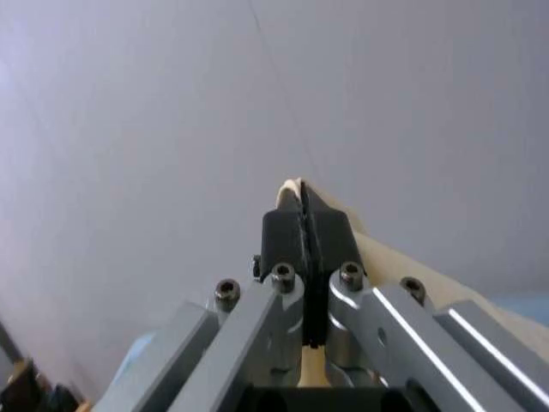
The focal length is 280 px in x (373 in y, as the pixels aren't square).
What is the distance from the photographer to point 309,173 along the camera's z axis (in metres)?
0.624

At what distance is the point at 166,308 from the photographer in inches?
45.93
